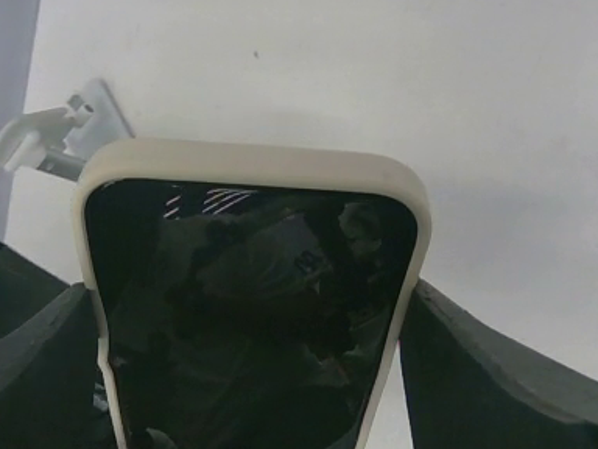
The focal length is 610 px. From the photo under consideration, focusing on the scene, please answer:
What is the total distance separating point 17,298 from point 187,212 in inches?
5.83

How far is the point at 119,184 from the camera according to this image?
11.9cm

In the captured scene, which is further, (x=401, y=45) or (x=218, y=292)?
(x=401, y=45)

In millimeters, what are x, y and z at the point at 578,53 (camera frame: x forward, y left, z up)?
(349, -156, 96)

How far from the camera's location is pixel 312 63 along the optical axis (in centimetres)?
43.8

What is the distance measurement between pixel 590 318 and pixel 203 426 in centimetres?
25.4

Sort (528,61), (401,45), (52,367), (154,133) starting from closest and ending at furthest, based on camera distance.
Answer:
(52,367) < (528,61) < (401,45) < (154,133)

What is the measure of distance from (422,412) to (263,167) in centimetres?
6.1

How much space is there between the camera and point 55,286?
241 mm

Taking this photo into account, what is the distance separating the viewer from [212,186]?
0.393 ft

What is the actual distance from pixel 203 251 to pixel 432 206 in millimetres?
279

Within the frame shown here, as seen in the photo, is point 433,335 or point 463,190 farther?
point 463,190

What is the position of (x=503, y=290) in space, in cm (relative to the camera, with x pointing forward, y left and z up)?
(36.4, -11.9, -3.9)

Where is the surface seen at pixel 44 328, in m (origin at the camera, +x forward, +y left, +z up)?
(0.108, 0.047, -0.019)

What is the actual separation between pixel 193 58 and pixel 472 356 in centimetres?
44.5

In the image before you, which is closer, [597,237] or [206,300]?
[206,300]

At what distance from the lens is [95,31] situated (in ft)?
1.85

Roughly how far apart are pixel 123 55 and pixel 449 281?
354 mm

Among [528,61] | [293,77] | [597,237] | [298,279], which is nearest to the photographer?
[298,279]

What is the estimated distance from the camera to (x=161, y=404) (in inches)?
6.35

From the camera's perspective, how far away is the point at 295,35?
0.45 m

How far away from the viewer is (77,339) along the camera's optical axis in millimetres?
118

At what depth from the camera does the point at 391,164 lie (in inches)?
4.95
